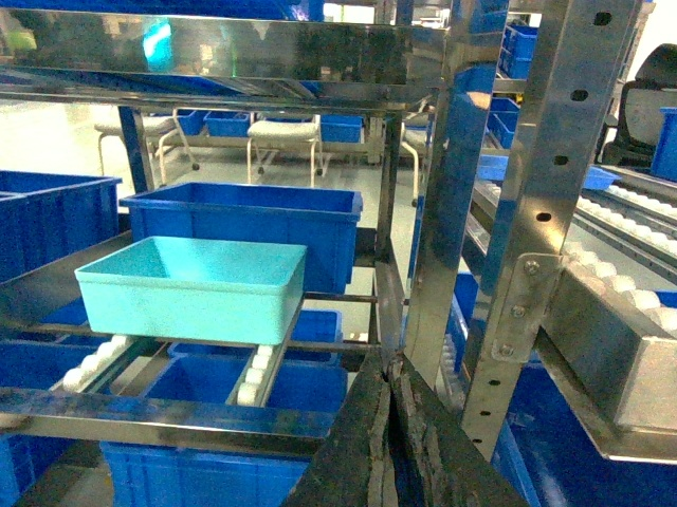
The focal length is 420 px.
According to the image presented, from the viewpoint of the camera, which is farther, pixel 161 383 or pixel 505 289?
pixel 161 383

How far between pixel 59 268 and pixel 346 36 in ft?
2.593

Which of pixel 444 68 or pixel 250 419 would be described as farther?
pixel 250 419

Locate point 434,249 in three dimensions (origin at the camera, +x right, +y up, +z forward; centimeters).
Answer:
(7.6, 1.0, 36.8)

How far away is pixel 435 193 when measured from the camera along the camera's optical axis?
1.130 ft

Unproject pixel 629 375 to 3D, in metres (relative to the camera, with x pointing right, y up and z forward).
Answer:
(0.190, -0.077, 0.284)

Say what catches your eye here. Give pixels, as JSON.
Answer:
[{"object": "bin", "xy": [190, 287]}]

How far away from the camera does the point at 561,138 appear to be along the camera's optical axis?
0.336 metres

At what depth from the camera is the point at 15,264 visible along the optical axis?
0.832m

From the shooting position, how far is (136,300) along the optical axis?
0.638 metres

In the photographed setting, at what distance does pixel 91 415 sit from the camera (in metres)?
0.494

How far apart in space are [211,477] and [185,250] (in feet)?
1.406

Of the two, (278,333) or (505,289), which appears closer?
(505,289)

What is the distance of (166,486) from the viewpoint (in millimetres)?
757

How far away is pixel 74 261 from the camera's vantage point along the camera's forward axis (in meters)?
0.871

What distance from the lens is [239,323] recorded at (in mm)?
644

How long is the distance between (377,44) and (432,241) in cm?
16.0

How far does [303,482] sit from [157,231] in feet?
2.970
